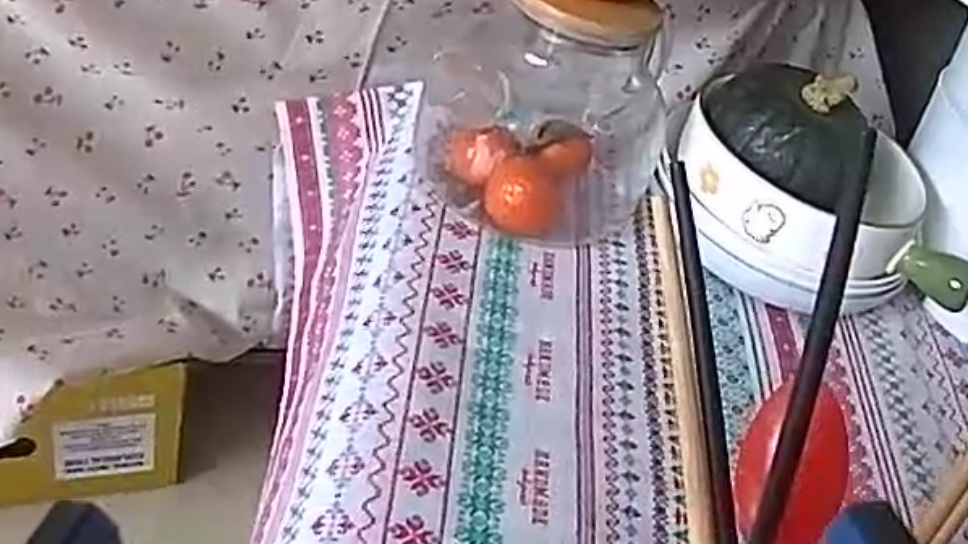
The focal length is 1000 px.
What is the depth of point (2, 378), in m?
0.549
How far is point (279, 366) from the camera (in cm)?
84.0
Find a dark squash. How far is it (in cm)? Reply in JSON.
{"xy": [795, 125], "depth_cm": 51.0}
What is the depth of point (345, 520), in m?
0.365
